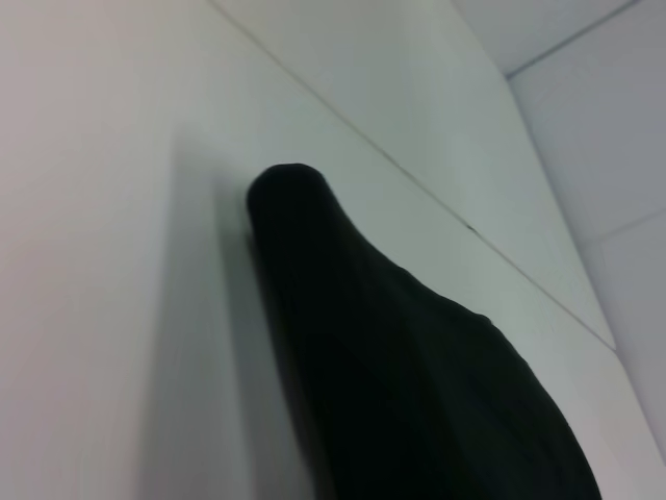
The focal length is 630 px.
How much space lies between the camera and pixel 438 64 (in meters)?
0.757

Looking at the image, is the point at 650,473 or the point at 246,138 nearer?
the point at 246,138

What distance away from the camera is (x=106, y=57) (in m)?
0.245

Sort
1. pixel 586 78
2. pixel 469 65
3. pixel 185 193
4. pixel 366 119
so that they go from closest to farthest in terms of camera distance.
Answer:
1. pixel 185 193
2. pixel 366 119
3. pixel 469 65
4. pixel 586 78

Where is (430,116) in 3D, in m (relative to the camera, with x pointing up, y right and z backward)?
(0.135, 0.102, -0.620)

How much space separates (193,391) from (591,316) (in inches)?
30.07

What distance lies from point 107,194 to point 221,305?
0.056 m

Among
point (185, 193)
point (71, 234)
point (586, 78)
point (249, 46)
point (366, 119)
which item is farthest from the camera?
point (586, 78)

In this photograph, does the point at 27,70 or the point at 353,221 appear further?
the point at 353,221

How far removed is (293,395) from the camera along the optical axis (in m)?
0.246

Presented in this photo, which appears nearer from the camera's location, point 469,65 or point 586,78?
point 469,65

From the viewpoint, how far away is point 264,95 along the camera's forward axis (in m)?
0.344

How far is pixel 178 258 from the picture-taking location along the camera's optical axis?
225 millimetres

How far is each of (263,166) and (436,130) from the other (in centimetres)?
34.7

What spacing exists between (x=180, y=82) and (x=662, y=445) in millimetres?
824

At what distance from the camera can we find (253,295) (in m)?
0.253

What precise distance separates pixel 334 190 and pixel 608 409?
501 mm

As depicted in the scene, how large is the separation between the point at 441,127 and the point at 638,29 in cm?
61.5

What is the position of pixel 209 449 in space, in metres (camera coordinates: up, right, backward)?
(-0.060, -0.036, -0.197)

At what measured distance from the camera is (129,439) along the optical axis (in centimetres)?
17.5

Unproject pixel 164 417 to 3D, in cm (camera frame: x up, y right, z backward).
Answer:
(-4.8, -4.7, -18.8)

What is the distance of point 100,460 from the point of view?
0.165 meters

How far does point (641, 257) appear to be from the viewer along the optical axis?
3.079ft
